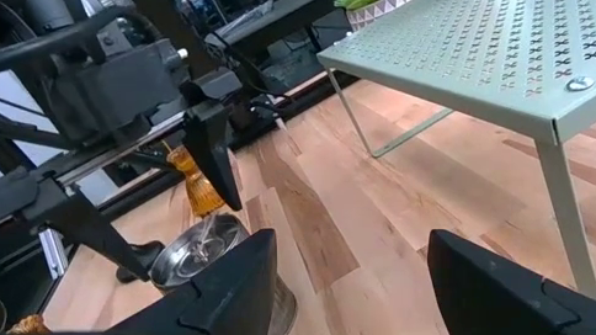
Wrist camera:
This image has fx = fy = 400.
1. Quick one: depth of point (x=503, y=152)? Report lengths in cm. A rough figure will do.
Point (x=503, y=152) sits about 37 cm away.
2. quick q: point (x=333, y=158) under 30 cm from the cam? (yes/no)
no
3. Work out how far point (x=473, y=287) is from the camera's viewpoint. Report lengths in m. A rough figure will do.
I'd estimate 0.08 m.
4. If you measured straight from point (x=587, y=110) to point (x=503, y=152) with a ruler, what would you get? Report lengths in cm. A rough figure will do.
Somewhere around 24 cm.
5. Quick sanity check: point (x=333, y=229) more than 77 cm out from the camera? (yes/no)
no
